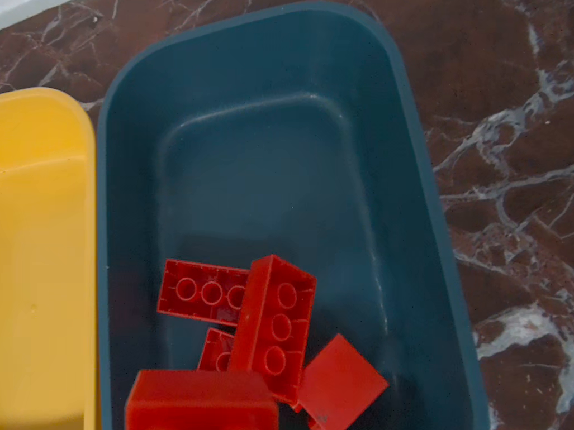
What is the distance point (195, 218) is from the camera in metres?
0.253

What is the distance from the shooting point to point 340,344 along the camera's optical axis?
7.95 inches

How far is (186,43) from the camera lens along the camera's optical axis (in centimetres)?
22.2

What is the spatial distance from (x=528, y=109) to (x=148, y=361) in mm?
271

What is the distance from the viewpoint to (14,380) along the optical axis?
0.220 metres

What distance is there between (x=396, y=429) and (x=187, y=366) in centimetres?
12.0

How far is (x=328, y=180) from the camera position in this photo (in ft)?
0.852

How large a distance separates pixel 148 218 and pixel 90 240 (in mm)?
60

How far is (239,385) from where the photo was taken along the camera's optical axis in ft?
0.257

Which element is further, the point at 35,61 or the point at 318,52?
the point at 35,61

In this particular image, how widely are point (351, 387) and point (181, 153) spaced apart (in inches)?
6.95

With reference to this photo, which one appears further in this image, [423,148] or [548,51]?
[548,51]

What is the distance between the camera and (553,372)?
23.3 centimetres

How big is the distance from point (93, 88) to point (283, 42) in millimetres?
162

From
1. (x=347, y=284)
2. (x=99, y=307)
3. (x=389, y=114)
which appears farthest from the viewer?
(x=347, y=284)

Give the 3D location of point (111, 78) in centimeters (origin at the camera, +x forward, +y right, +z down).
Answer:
(29.2, -14.4, -10.5)

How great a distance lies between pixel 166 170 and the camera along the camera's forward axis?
26.1 centimetres

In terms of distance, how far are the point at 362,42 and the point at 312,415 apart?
0.185m

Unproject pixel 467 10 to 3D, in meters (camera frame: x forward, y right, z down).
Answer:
(0.300, 0.114, -0.126)

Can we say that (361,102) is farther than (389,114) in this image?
Yes

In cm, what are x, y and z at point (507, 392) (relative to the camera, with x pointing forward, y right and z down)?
(23.0, 11.3, 9.0)

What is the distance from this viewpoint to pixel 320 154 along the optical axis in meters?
0.265

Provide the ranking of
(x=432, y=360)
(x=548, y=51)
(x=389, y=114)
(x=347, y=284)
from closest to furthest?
(x=432, y=360), (x=389, y=114), (x=347, y=284), (x=548, y=51)
